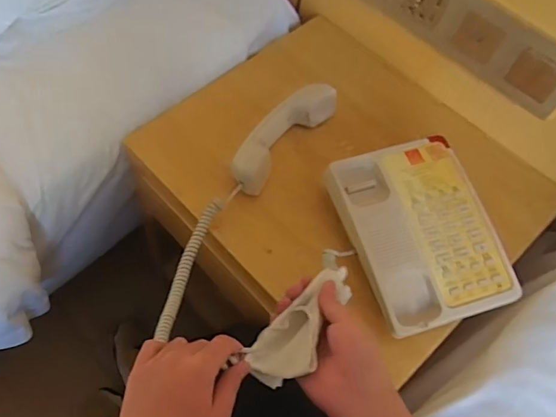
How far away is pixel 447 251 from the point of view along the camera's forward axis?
599mm

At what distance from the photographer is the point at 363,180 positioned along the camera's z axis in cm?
62.3

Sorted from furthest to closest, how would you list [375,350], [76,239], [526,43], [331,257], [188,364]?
[76,239], [526,43], [331,257], [375,350], [188,364]

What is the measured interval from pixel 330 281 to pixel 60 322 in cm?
84.8

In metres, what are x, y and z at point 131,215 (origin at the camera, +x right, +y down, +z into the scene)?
(-0.272, 0.013, 0.839)

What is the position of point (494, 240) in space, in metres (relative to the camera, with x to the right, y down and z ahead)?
(0.260, 0.040, 0.618)

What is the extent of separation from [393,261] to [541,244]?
16.79 inches

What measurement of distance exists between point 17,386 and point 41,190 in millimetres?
625

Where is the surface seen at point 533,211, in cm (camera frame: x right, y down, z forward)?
(35.1, 0.5, 71.6)

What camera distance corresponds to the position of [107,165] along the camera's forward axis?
0.687m

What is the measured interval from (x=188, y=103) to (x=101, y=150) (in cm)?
15.0

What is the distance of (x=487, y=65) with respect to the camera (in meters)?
0.699

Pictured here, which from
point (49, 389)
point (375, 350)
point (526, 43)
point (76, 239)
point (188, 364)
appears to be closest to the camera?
point (188, 364)

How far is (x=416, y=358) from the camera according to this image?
0.585 m

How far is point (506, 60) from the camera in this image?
674 mm

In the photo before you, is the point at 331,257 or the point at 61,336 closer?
the point at 331,257

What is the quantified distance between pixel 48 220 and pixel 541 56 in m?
0.698

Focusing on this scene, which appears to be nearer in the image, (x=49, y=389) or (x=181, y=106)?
(x=181, y=106)

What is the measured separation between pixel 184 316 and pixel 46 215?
417 millimetres

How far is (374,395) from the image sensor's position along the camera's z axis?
39.5 centimetres

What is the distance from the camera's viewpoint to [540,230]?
2.298ft

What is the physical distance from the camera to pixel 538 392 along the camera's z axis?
0.565m

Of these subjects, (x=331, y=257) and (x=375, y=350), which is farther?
(x=331, y=257)
